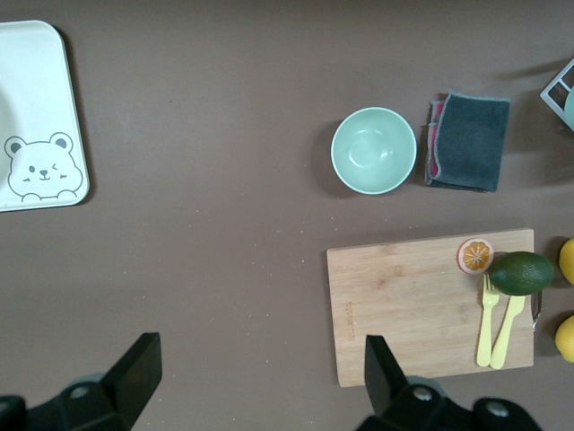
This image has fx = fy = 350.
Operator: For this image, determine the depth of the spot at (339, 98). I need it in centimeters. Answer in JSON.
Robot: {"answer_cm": 52.6}
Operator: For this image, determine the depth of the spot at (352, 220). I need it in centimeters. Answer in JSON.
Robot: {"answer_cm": 55.4}
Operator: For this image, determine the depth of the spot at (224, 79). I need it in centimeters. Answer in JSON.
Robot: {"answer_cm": 52.1}
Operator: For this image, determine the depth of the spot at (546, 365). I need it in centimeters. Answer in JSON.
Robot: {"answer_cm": 59.2}
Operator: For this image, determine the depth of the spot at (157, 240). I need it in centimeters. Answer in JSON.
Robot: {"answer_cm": 55.7}
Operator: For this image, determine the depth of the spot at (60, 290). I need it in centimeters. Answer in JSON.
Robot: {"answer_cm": 56.8}
